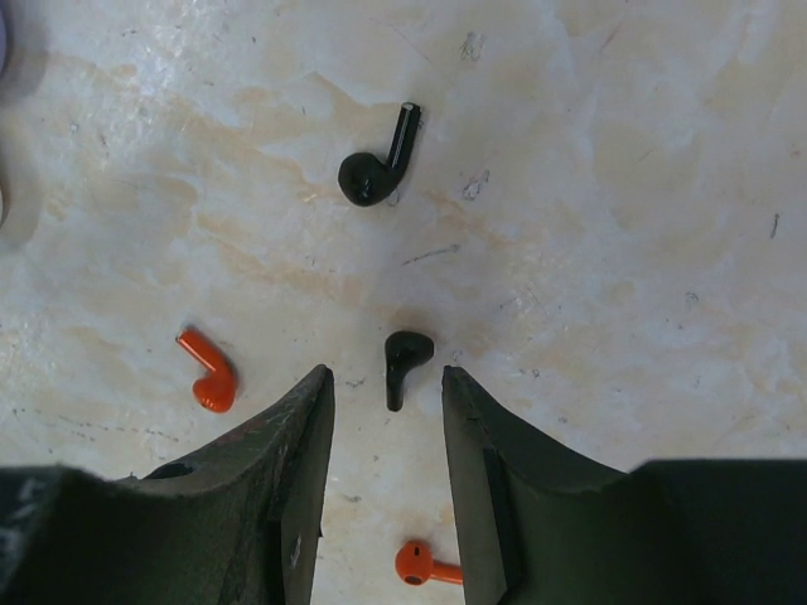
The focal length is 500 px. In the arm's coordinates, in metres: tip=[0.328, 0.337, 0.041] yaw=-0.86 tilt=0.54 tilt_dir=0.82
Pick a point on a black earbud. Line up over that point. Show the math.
Black earbud: pixel (368, 182)
Spot straight below the gripper: (394, 353)
Offset right in the picture: about -0.008 m
Offset up in the picture: about 0.055 m
Picture right, in the arm's axes = (cos(yaw), sin(yaw)) = (cos(-0.86), sin(-0.86)) = (0.652, -0.758)
Picture up, in the arm's axes = (-sin(yaw), cos(yaw)) = (0.758, 0.652)
Move = offset right * picture right + offset up * picture up = -0.008 * (0.652, -0.758) + 0.055 * (0.758, 0.652) = (0.036, 0.042) m
New position = tip + move = (0.328, 0.337) + (0.036, 0.042) = (0.364, 0.379) m
Distance to move = sqrt(0.036^2 + 0.042^2) = 0.055 m
Lined up already (within 0.02 m)? 0.055 >= 0.02, so no
